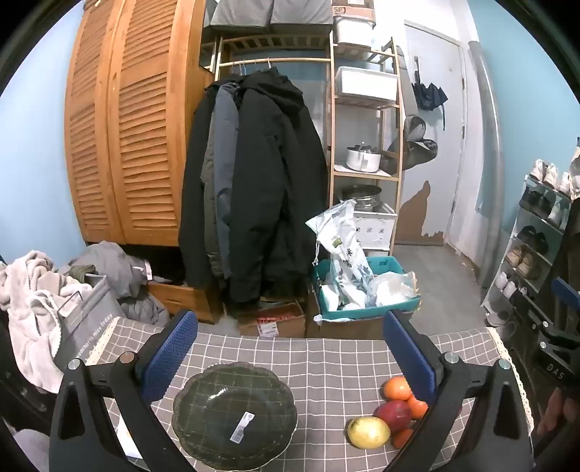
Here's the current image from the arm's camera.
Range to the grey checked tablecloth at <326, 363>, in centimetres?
Its depth is about 44.1 centimetres.

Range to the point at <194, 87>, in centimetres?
Its depth is about 57.5 centimetres.

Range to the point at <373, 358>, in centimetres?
Its depth is about 45.3 centimetres.

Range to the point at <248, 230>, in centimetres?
Its depth is about 61.3 centimetres.

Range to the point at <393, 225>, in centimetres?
Its depth is about 84.6 centimetres.

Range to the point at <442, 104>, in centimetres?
Its depth is about 106.6 centimetres.

